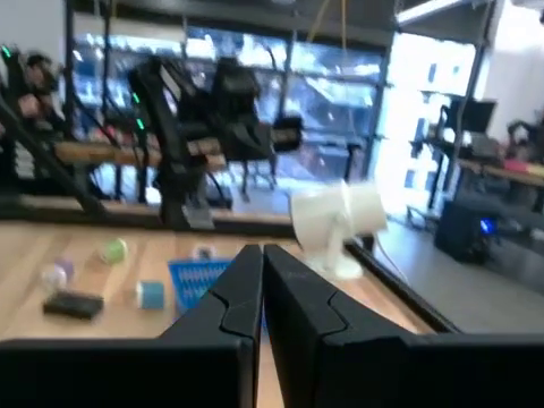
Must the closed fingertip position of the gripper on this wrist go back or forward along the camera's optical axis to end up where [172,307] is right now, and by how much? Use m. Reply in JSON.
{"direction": "forward", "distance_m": 0.364}

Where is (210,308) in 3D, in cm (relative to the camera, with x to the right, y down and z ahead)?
(-1.1, 1.9, 6.7)

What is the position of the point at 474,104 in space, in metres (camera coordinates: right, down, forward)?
(1.888, -0.934, 3.651)

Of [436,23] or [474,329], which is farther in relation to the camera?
[436,23]

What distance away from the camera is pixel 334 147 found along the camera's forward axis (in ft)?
14.145

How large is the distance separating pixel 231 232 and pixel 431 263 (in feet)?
9.116

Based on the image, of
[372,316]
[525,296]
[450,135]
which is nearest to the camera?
[372,316]

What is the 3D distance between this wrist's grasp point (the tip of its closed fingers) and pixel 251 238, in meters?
0.660

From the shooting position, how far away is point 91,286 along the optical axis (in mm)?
489

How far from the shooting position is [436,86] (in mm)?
4222

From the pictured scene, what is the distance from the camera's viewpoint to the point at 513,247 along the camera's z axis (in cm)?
342.2

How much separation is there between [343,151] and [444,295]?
2138 millimetres

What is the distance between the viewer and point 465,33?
164.17 inches

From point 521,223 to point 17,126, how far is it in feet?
11.407

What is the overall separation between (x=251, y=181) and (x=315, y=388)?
3.950 metres

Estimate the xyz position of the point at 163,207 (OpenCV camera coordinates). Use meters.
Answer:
(-0.219, 0.008, 0.727)

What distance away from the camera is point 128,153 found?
1666mm

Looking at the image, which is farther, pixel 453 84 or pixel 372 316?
pixel 453 84

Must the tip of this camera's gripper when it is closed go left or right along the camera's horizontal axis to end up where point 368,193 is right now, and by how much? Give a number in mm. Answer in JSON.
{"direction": "right", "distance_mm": 160}

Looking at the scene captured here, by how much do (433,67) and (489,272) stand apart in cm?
228.1

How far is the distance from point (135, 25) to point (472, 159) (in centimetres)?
361.6

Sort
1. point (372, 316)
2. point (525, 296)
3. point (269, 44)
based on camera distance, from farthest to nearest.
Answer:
point (269, 44) → point (525, 296) → point (372, 316)

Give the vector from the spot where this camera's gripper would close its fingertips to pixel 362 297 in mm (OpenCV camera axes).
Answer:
(138, 127, 477)

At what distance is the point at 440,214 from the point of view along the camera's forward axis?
352.3cm

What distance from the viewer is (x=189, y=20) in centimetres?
383.9

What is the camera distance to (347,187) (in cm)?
63.5

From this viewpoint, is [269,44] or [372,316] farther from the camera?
[269,44]
